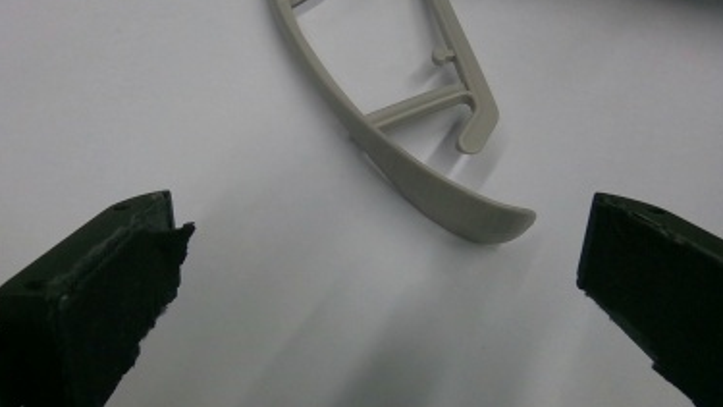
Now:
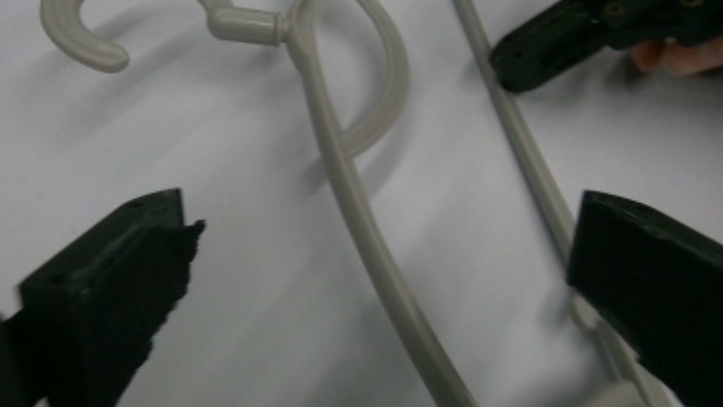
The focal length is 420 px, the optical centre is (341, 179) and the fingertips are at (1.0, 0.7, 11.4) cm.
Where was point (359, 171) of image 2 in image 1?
[303, 24]
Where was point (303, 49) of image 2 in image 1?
out of view
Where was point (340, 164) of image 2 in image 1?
[288, 16]
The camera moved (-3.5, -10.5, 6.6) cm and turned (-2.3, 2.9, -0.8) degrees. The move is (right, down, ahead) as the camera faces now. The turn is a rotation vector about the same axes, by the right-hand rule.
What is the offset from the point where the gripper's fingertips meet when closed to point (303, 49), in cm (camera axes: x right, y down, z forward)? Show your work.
Same point in image 1: out of view, so can't triangulate
Depth by eye ≈ 20.2 cm
Right of the camera = (x - centre x) * depth / focal length = (303 - 341) * 20.2 / 420 = -1.8 cm
Down from the camera = (y - centre y) * depth / focal length = (49 - 179) * 20.2 / 420 = -6.3 cm
From the fingertips = (right, down, depth) - fingertips = (-1.8, -6.3, 20.2) - (1.0, 0.7, 11.4) = (-2.8, -7.0, 8.8) cm
Would closing now pinch that exact spot? no
